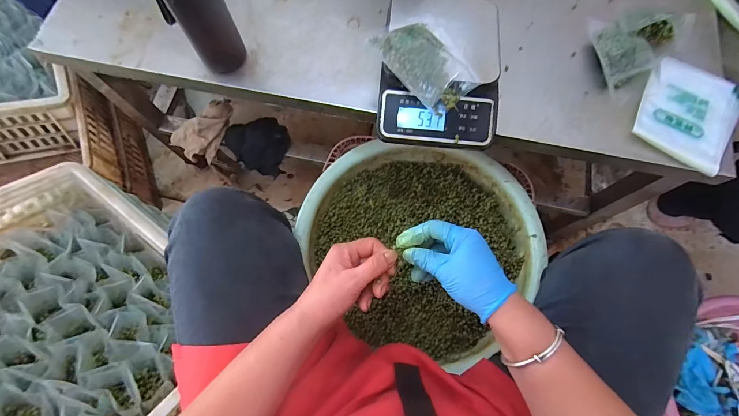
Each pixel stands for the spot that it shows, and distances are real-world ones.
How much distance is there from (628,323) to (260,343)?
0.40 metres

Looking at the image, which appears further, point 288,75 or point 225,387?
point 288,75

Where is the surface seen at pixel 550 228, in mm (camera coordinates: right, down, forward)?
(409, 46, 775)

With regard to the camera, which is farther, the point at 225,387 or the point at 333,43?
the point at 333,43

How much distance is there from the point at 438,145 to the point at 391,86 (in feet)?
0.32

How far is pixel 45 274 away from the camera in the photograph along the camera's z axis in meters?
0.54

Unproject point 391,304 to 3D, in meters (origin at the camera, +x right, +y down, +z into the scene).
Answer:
(0.035, 0.149, 0.535)

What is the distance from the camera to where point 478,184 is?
1.994ft

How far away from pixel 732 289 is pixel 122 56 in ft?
4.39

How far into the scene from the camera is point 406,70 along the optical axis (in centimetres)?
41.7

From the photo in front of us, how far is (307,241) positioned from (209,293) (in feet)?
0.62

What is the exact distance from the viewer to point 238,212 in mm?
410

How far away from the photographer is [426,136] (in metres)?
0.45

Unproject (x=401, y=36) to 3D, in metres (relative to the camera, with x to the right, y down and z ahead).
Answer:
(0.040, -0.207, 0.420)

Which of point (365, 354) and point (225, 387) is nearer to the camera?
point (225, 387)

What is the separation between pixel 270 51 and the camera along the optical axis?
51.9 cm

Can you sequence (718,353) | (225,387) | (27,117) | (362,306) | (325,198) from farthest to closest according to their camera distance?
(718,353) > (27,117) > (325,198) > (362,306) > (225,387)

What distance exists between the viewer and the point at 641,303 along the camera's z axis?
38.1 centimetres

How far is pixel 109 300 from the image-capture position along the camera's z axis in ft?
1.82

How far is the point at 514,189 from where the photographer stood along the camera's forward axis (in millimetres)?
563

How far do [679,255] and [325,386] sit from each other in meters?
0.42

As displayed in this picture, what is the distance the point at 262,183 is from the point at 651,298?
2.687 feet

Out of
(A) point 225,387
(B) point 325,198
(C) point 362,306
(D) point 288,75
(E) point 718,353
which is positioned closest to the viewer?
(A) point 225,387
